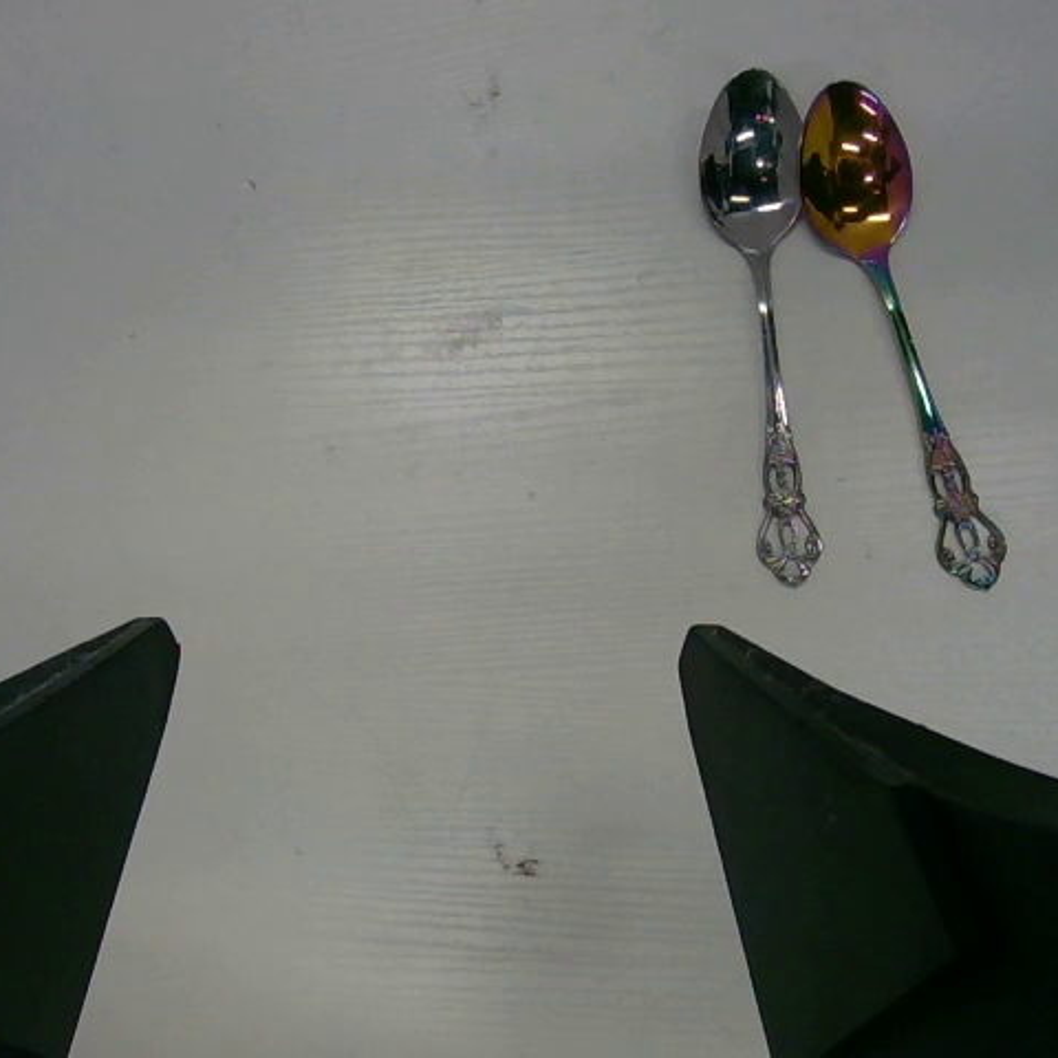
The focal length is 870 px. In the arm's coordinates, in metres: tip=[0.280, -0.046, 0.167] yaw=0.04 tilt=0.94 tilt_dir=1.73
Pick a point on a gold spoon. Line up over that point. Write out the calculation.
Gold spoon: at (869, 245)
Spot straight below the gripper: (518, 614)
Gap right in the image ≈ 0.114 m
Gap up in the image ≈ 0.118 m
Image right, in the arm's axes = (cos(yaw), sin(yaw)) = (cos(0.04), sin(0.04)) = (0.999, 0.040)
Image up, in the arm's axes = (-sin(yaw), cos(yaw)) = (-0.040, 0.999)
Move = gap right × image right + gap up × image up = 0.114 × (0.999, 0.040) + 0.118 × (-0.040, 0.999) = (0.109, 0.122) m
New position = tip + move = (0.280, -0.046) + (0.109, 0.122) = (0.389, 0.076) m
Distance to move = √(0.109² + 0.122²) = 0.164 m
Lined up already (within 0.02 m)? 0.164 ≥ 0.02, so no
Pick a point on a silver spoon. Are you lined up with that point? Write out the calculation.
Silver spoon: at (759, 245)
Spot straight below the gripper: (518, 614)
Gap right in the image ≈ 0.081 m
Gap up in the image ≈ 0.121 m
Image right, in the arm's axes = (cos(yaw), sin(yaw)) = (cos(0.04), sin(0.04)) = (0.999, 0.040)
Image up, in the arm's axes = (-sin(yaw), cos(yaw)) = (-0.040, 0.999)
Move = gap right × image right + gap up × image up = 0.081 × (0.999, 0.040) + 0.121 × (-0.040, 0.999) = (0.076, 0.124) m
New position = tip + move = (0.280, -0.046) + (0.076, 0.124) = (0.356, 0.078) m
Distance to move = √(0.076² + 0.124²) = 0.145 m
Lined up (within 0.02 m)? 0.145 ≥ 0.02, so no
